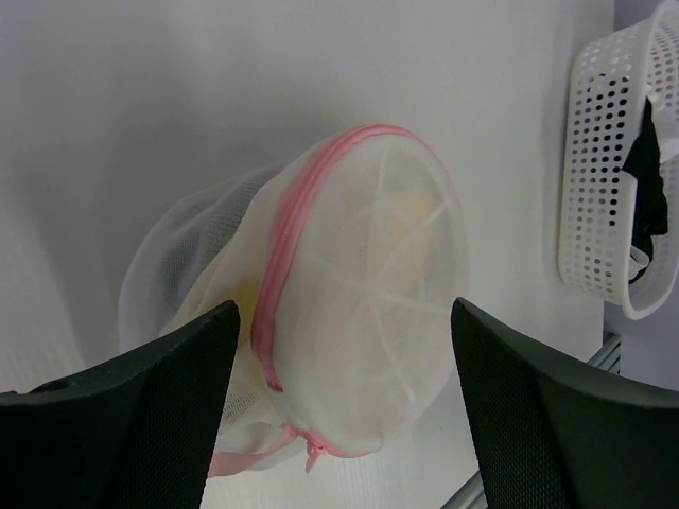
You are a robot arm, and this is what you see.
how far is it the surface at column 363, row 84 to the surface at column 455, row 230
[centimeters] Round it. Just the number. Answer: 13
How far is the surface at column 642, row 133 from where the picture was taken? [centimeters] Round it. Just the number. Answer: 41
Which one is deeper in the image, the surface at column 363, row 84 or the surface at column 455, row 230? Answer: surface at column 363, row 84
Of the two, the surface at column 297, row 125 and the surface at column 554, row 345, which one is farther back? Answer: surface at column 554, row 345
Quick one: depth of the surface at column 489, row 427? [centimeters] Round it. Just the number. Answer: 11
